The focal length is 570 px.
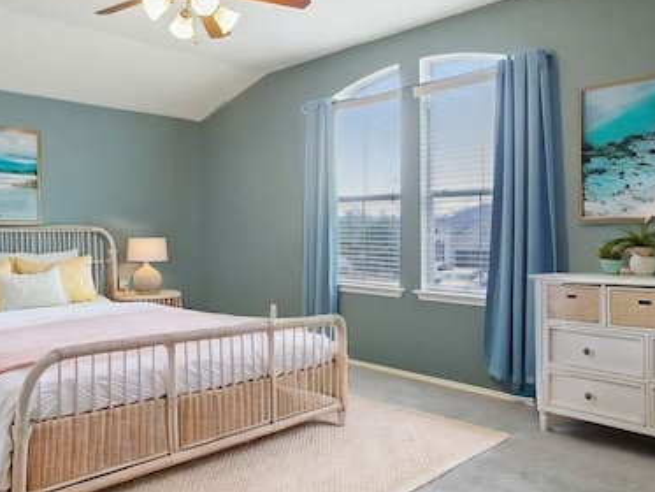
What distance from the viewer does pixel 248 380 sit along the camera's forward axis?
3.04 m

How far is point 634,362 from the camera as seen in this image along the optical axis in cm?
316

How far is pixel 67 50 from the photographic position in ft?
15.3

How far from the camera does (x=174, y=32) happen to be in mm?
3130

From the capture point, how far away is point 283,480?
270cm

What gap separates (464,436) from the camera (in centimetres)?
337

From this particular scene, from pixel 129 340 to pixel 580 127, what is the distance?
10.0ft

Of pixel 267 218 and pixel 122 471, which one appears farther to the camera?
pixel 267 218

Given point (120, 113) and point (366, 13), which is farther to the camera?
point (120, 113)

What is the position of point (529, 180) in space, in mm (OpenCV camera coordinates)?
(1324, -439, 3929)

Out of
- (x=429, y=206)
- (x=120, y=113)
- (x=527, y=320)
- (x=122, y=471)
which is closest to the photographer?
(x=122, y=471)

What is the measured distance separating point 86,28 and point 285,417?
3.46 metres

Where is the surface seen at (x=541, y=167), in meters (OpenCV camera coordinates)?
(1.40, -0.52, 3.93)

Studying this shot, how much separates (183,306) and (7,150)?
2436mm

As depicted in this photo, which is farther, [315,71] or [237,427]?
[315,71]

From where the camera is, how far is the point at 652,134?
3535 mm

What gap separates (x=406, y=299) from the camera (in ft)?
15.6

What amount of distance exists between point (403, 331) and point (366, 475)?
2070mm

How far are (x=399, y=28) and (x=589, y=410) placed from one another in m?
3.11

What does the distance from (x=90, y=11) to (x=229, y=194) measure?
99.1 inches

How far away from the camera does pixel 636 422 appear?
3.15 m

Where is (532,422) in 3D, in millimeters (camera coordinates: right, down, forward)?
(1252, 1087, 3675)

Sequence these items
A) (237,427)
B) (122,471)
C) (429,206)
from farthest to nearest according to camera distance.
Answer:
(429,206)
(237,427)
(122,471)
